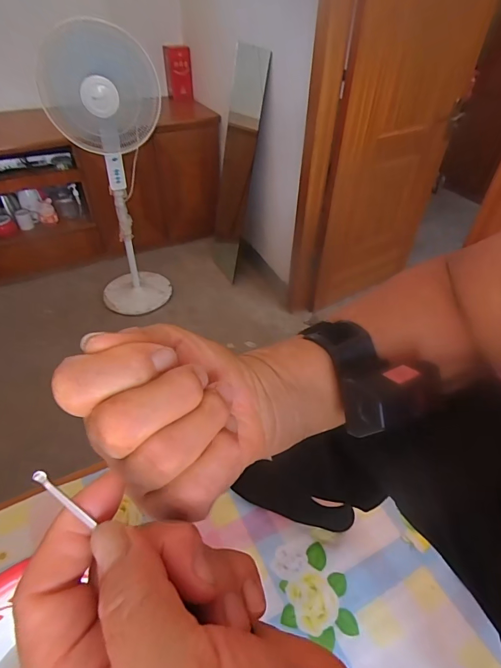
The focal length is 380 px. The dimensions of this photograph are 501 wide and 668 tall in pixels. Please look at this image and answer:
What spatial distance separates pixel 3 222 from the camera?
1988 mm

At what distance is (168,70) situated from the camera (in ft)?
6.89

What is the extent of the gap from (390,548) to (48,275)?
213.9 cm

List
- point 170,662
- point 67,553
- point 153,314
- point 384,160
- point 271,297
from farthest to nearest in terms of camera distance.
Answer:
point 271,297 → point 153,314 → point 384,160 → point 67,553 → point 170,662

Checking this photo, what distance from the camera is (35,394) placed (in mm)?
1614

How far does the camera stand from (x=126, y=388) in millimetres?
148

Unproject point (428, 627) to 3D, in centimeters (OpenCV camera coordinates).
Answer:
(26.5, 43.6, 57.1)

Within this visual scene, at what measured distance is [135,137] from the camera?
1476 mm

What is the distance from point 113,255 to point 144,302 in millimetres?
378

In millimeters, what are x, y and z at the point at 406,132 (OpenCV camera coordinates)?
(701, -910, 1728)

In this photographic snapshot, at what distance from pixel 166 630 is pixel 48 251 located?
2334 mm

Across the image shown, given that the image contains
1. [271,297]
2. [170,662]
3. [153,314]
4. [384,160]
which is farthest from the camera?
[271,297]

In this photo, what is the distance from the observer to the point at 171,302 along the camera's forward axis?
2099 mm

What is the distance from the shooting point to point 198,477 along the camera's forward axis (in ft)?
0.50

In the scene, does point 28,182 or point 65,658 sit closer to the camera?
point 65,658

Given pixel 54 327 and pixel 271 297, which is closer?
pixel 54 327

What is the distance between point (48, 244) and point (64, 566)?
227.2 centimetres

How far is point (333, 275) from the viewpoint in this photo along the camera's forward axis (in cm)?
231.5

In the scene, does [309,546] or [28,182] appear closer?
[309,546]

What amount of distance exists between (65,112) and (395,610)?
5.519ft

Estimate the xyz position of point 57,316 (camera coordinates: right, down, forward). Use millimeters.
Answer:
(-1018, -93, 2020)

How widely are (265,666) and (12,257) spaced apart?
2425 millimetres

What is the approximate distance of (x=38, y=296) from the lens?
2.01m
